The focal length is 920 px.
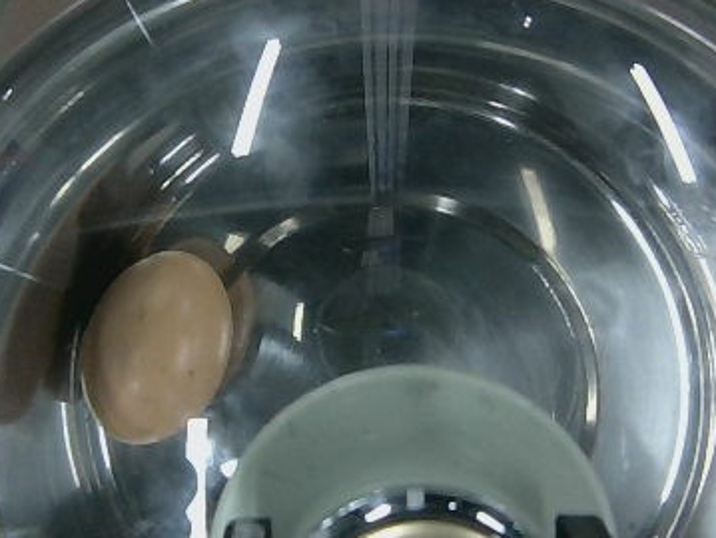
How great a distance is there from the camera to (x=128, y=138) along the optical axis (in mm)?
222

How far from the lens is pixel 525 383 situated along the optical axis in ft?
0.958

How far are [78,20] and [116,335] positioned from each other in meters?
0.098

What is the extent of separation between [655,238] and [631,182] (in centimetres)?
2.2

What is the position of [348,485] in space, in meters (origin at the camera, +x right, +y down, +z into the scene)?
(-0.002, 0.035, 0.153)

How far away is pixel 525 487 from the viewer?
0.157 meters

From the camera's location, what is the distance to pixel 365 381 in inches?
6.57

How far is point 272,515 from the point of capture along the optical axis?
0.507 feet

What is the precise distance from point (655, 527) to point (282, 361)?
0.406 feet

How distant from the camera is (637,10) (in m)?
0.195

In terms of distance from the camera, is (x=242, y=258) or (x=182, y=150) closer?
(x=182, y=150)

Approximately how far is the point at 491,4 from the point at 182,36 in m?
0.070

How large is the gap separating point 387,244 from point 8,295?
0.115 m

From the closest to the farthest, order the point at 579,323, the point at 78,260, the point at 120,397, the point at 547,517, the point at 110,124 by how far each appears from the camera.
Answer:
1. the point at 547,517
2. the point at 110,124
3. the point at 78,260
4. the point at 120,397
5. the point at 579,323

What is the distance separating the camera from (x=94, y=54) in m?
0.200

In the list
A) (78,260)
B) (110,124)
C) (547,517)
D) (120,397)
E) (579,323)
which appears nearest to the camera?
(547,517)

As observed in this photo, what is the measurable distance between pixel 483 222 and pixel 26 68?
0.139 meters

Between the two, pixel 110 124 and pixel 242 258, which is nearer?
pixel 110 124

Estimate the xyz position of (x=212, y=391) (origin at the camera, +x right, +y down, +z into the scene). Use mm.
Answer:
(-44, 37, 278)

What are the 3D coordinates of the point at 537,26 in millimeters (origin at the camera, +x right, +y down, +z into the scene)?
(40, -55, 206)

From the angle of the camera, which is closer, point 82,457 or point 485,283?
point 82,457

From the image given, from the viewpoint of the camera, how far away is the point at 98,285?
0.843 feet

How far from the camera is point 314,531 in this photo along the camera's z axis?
0.474 ft
